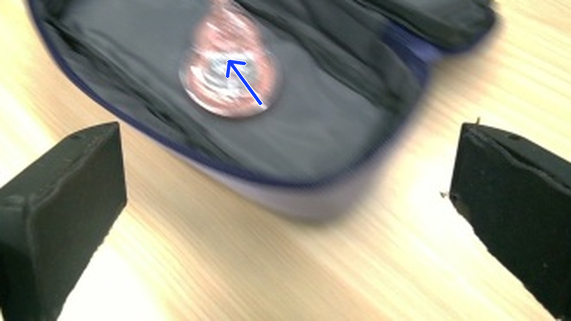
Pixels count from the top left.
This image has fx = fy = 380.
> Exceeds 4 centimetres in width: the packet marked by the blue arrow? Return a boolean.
true
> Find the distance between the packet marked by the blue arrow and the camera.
22.2 centimetres
